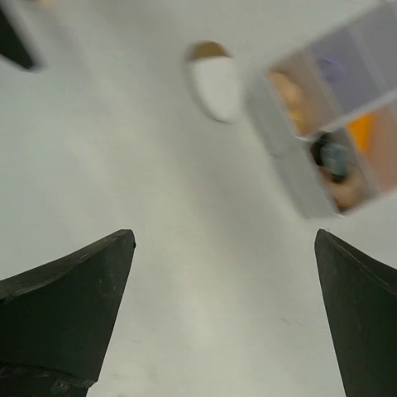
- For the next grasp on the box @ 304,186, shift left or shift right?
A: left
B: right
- B
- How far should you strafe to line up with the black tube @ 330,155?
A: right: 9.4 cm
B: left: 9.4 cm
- A
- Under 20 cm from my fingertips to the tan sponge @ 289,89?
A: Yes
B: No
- B
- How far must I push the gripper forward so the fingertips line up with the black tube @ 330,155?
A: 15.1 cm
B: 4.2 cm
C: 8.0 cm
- A
